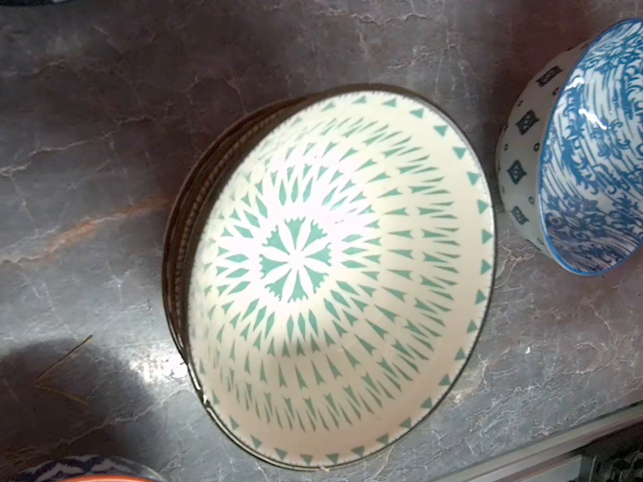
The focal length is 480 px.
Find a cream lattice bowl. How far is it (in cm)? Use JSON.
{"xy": [343, 253], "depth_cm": 20.3}
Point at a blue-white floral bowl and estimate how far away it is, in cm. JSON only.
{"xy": [589, 143], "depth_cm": 29.4}
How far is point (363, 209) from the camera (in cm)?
19.6
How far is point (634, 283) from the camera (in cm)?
38.7
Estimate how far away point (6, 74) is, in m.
0.173
